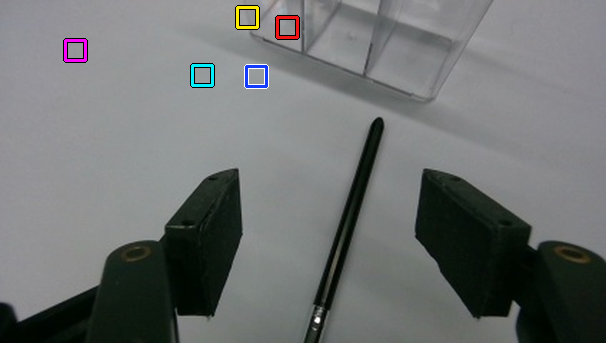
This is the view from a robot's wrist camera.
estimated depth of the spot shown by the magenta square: 20.2 centimetres
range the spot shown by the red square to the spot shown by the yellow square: 3.1 centimetres
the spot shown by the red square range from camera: 18.4 centimetres
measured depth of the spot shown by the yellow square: 19.5 centimetres
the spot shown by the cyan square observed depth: 19.1 centimetres
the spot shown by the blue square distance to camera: 19.1 centimetres
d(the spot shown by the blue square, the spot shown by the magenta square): 12.3 centimetres
